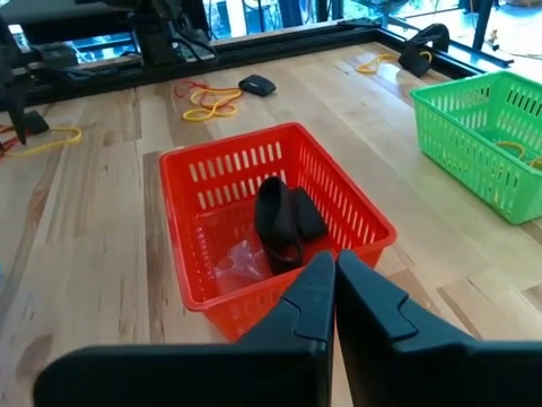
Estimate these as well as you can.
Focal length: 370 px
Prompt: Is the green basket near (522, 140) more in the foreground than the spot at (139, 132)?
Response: Yep

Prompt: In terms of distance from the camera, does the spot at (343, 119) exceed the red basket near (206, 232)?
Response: Yep

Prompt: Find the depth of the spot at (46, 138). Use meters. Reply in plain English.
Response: The spot at (46, 138) appears at a camera distance of 0.467 meters.

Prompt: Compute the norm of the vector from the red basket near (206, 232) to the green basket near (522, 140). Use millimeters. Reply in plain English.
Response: Measured point to point, the red basket near (206, 232) and the green basket near (522, 140) are 302 millimeters apart.

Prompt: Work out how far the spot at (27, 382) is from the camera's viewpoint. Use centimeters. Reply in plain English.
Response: The spot at (27, 382) lies at roughly 21.5 centimeters from the camera.

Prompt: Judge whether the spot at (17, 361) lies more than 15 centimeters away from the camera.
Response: Yep

